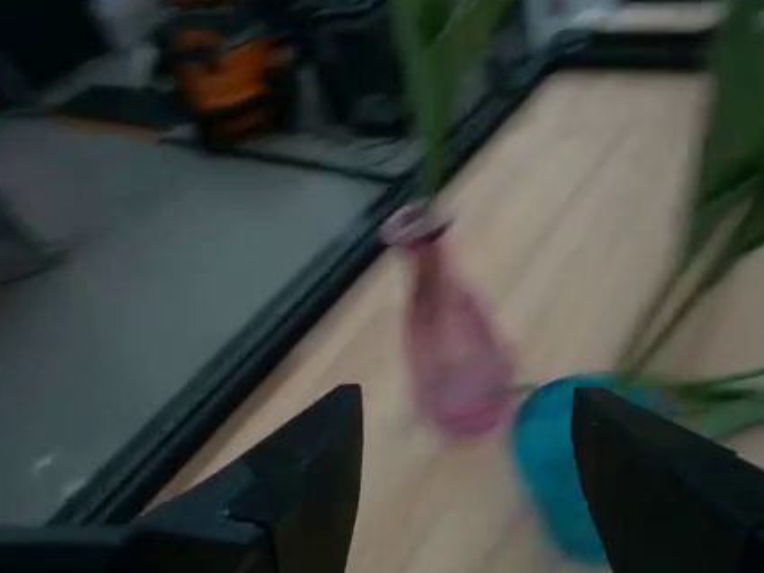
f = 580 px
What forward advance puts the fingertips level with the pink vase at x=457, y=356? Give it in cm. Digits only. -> 22.2
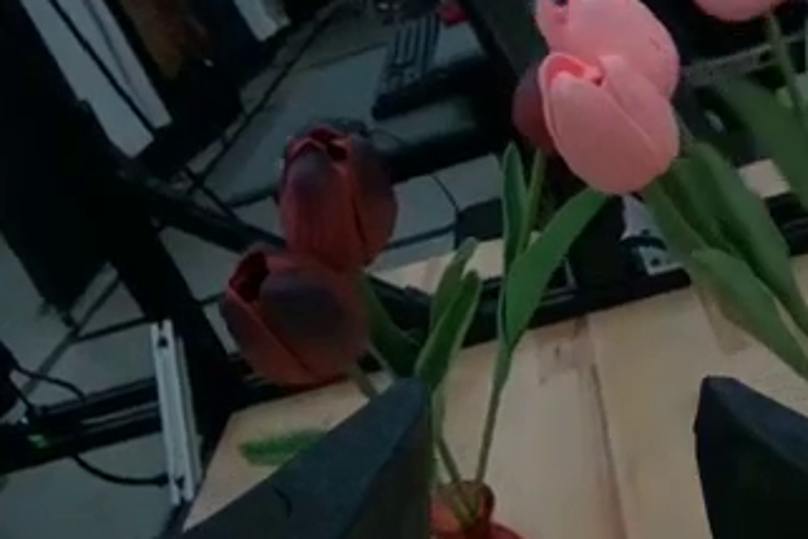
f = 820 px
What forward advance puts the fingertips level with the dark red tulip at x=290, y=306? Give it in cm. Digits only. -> 8.8
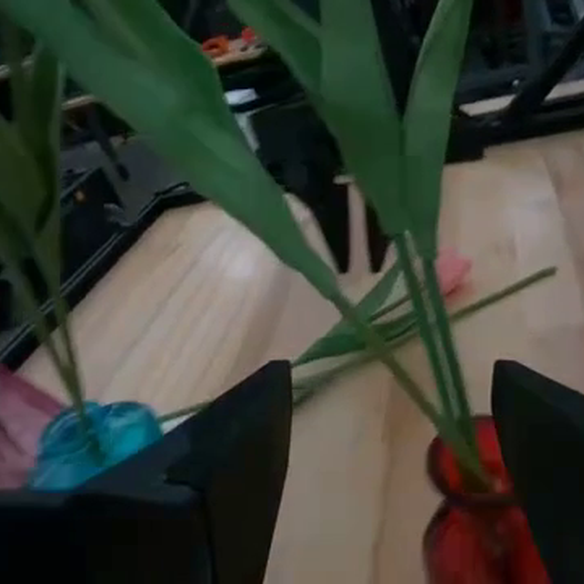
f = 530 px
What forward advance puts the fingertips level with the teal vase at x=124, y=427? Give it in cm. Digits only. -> 13.7
